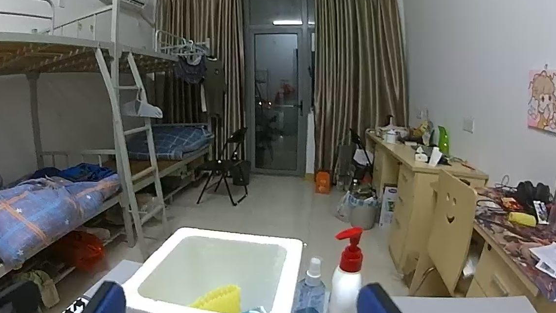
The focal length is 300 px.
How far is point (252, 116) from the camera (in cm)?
390.2
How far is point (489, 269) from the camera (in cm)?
68.9
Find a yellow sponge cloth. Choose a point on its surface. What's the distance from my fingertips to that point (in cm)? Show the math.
Where the fingertips would meet: pixel (243, 283), depth ≈ 12.9 cm
Yellow sponge cloth: pixel (225, 299), depth ≈ 29.2 cm
Ahead = object depth − fingertip depth = 29.2 − 12.9 = 16.3 cm
Right of the fingertips ≈ -1.7 cm
Down from the fingertips ≈ 6.3 cm
Straight-line distance = √(ahead² + right² + down²) = √(16.3² + (-1.7)² + 6.3²) = 17.6 cm
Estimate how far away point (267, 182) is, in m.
3.767
